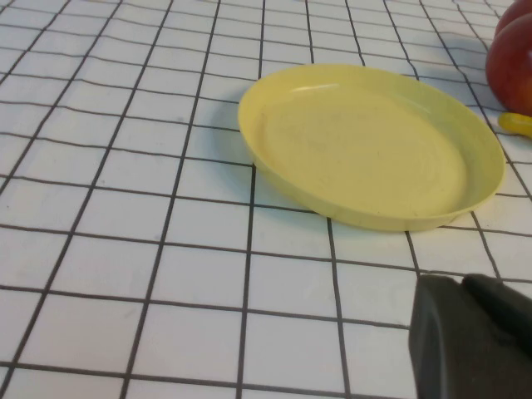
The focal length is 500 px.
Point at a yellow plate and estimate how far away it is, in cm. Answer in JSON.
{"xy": [370, 145], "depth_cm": 37.3}
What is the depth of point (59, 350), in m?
0.229
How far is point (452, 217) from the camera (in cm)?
29.7
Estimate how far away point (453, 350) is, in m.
0.080
